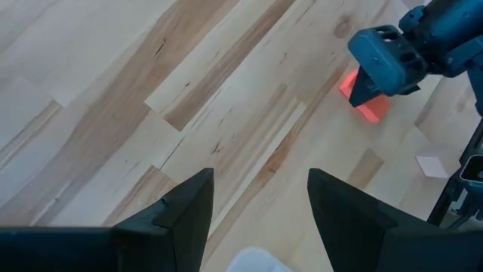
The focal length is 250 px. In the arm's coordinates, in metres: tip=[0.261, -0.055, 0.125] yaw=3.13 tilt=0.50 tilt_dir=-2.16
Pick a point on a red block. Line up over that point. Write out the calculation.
Red block: pixel (374, 109)
Spot straight below the gripper: (213, 166)
Gap right in the image ≈ 0.190 m
Gap up in the image ≈ 0.065 m
Image right, in the arm's axes = (cos(yaw), sin(yaw)) = (cos(3.13), sin(3.13)) = (-1.000, 0.012)
Image up, in the arm's axes = (-sin(yaw), cos(yaw)) = (-0.012, -1.000)
Move = gap right × image right + gap up × image up = 0.190 × (-1.000, 0.012) + 0.065 × (-0.012, -1.000) = (-0.191, -0.063) m
Goal = tip + move = (0.261, -0.055) + (-0.191, -0.063) = (0.070, -0.118) m
Distance to move = √((-0.191)² + (-0.063)²) = 0.201 m
Already lined up (within 0.02 m)? 0.201 ≥ 0.02, so no
